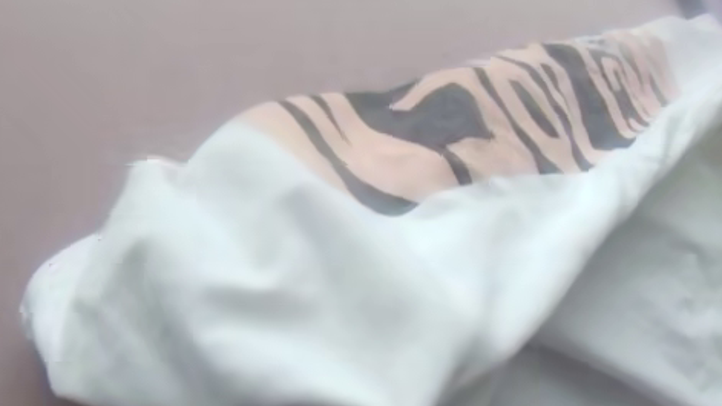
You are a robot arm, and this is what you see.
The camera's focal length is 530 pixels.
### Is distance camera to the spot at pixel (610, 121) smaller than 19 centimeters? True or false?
False

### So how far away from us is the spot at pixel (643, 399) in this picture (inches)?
10.9 inches

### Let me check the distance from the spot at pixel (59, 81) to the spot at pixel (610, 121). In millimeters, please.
304 millimeters

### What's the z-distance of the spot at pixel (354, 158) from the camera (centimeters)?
22.7 centimeters

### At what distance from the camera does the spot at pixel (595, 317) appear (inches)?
10.8 inches

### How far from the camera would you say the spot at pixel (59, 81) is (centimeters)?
19.4 centimeters

